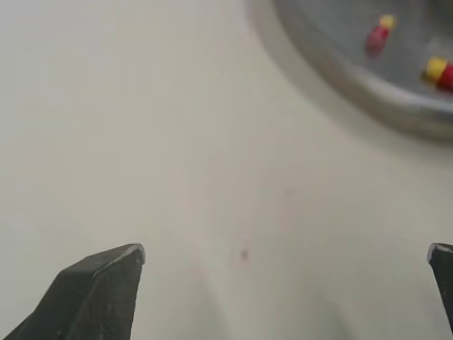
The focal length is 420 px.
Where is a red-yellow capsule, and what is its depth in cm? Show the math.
Pixel: (447, 75)
Endpoints: (439, 86), (449, 63)
Span in pixels = √((449 − 439)² + (86 − 63)²) = 25 px
True span ≈ 1.1 cm
Depth = focal length × true span / span in pixels = 420 × 1.1 / 25 = 18.5 cm
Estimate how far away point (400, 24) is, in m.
0.20
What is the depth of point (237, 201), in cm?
14.4
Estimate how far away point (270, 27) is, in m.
0.19
